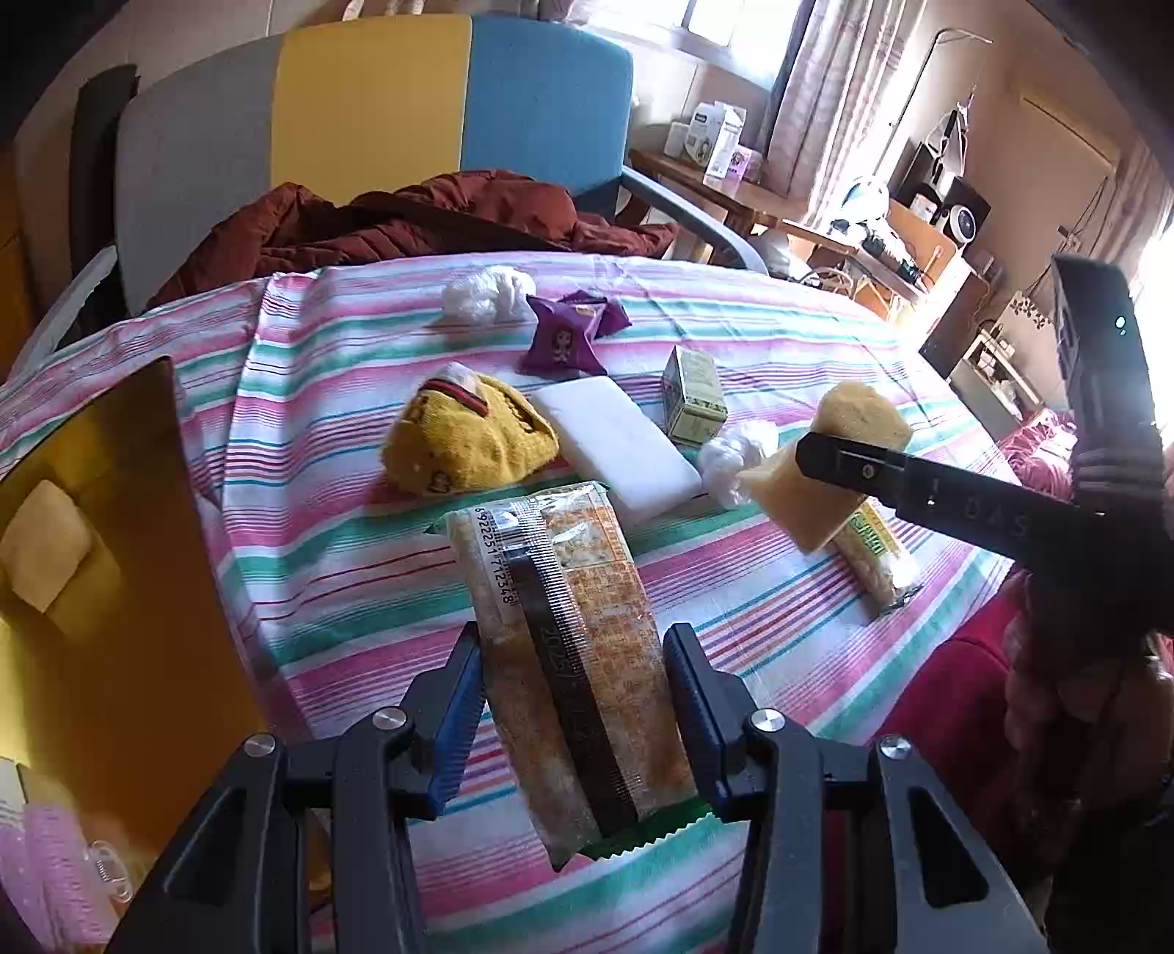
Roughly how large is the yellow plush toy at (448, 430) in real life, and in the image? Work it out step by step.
Actual span ≈ 5.6 cm
Endpoints: (415, 394), (500, 486)
Apparent span = √((500 − 415)² + (486 − 394)²) = 125 px
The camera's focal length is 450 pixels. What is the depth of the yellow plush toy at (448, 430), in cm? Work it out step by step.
Distance = focal length × actual span ÷ apparent span = 450 × 5.6 ÷ 125 = 20.2 cm
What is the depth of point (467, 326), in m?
0.307
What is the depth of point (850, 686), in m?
0.200
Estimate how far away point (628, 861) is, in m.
0.135
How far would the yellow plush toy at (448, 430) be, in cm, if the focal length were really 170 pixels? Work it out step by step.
Distance = focal length × actual span ÷ apparent span = 170 × 5.6 ÷ 125 = 7.6 cm
